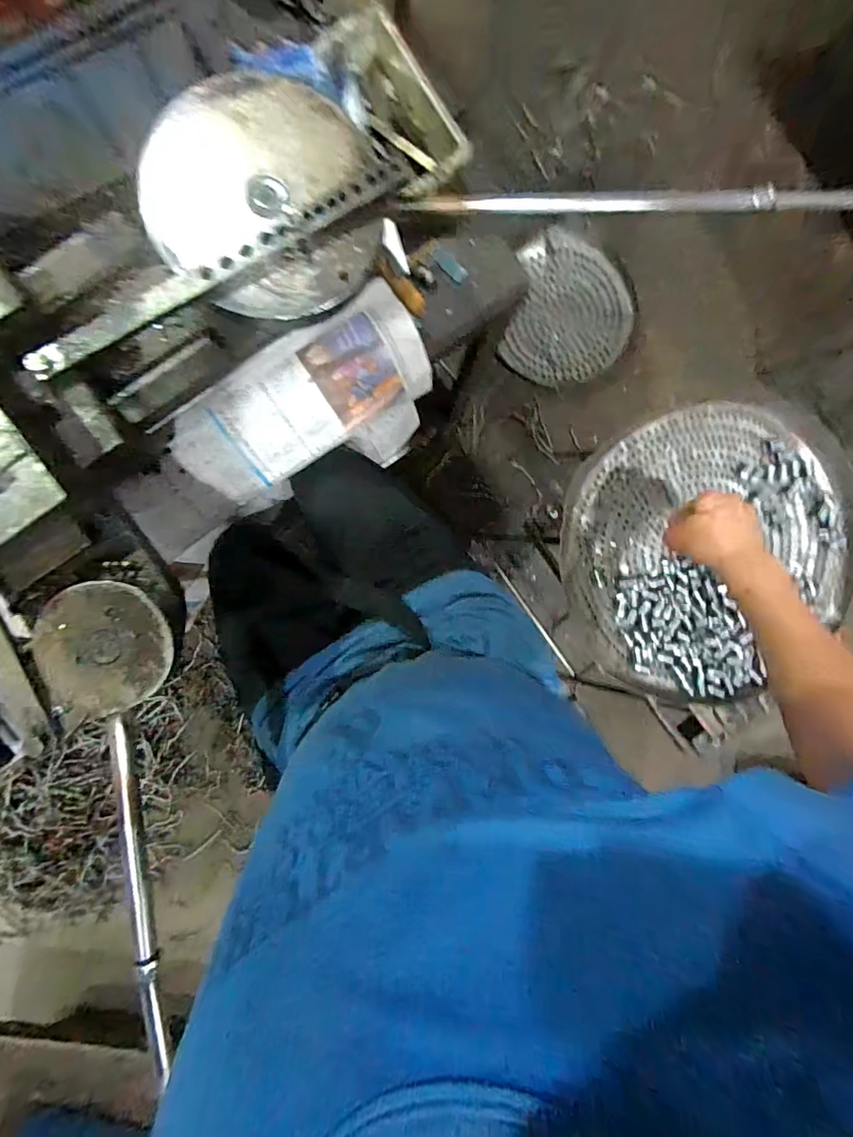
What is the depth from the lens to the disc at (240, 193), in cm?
38.8
